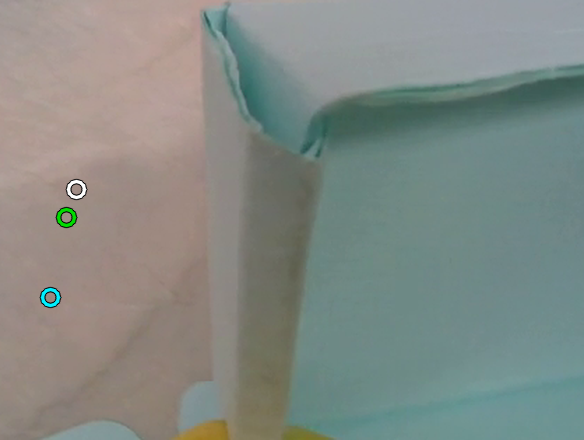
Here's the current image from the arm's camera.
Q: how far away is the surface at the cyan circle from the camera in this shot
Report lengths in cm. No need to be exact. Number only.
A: 24
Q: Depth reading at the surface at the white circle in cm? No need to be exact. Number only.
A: 27
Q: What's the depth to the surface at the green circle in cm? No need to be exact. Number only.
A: 26
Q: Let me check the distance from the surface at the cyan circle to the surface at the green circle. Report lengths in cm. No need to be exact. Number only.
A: 4
